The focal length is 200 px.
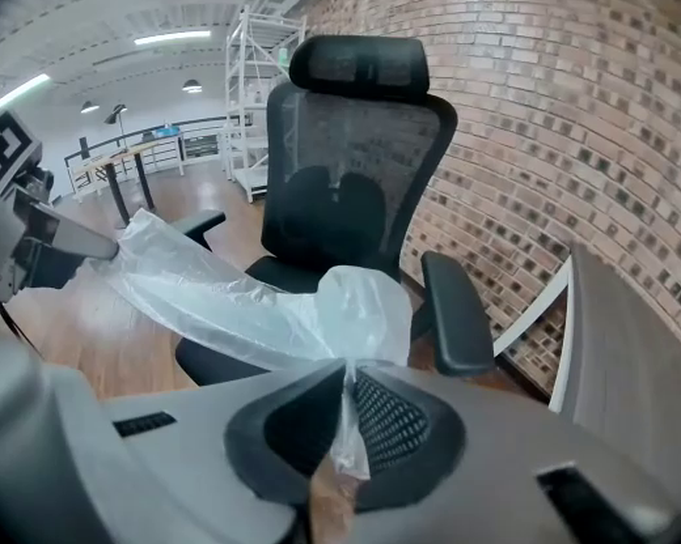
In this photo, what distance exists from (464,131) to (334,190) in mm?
684

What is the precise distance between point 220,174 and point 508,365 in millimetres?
3876

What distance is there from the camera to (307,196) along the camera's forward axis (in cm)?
50.6

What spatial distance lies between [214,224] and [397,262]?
47.9cm

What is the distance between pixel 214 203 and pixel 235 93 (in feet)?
5.96

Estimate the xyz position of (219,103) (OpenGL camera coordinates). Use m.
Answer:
(-2.381, 3.173, -2.715)

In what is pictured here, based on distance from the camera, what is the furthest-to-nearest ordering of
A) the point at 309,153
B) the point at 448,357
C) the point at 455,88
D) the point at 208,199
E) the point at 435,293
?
the point at 208,199 > the point at 455,88 > the point at 309,153 > the point at 435,293 > the point at 448,357

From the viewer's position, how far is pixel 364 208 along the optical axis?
0.48 meters

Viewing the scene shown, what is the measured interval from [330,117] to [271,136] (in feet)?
0.58

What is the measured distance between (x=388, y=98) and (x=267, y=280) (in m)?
0.56

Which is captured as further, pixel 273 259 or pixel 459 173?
pixel 459 173

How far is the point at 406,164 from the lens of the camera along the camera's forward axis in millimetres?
407

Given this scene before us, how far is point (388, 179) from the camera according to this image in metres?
0.43

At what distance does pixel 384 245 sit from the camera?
1.648 feet

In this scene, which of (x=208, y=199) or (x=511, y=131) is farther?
(x=208, y=199)

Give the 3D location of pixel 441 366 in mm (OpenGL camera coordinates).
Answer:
(105, -102, -183)

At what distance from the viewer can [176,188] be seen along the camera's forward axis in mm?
2143

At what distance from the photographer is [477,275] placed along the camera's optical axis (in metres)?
0.81

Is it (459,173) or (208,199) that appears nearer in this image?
(459,173)

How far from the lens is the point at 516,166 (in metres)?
0.53

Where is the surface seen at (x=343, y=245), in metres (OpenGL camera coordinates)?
(0.009, 0.074, -0.540)

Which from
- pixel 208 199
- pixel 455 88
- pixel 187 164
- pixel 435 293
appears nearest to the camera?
pixel 435 293

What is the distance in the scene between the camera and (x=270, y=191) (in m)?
0.53
